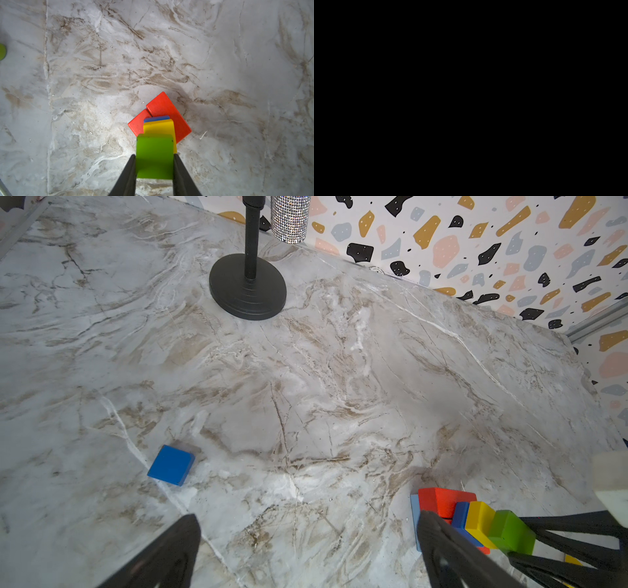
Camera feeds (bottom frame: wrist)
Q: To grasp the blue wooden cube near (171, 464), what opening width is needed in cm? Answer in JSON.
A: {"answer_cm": 3.4}
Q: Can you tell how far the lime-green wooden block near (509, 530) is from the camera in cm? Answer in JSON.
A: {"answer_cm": 20.0}
